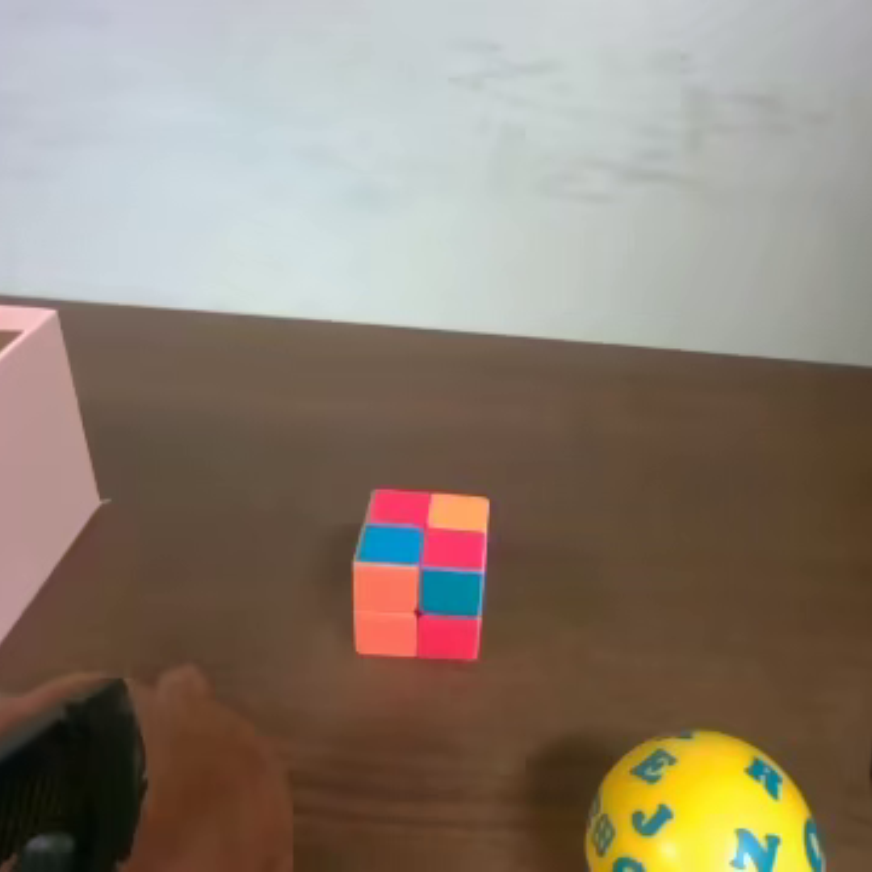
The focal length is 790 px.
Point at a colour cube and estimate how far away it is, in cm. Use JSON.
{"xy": [420, 558], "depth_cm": 30.7}
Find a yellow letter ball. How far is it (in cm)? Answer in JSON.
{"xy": [701, 810], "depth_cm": 20.6}
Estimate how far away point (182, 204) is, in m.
0.575
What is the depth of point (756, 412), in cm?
55.6
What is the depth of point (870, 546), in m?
0.429
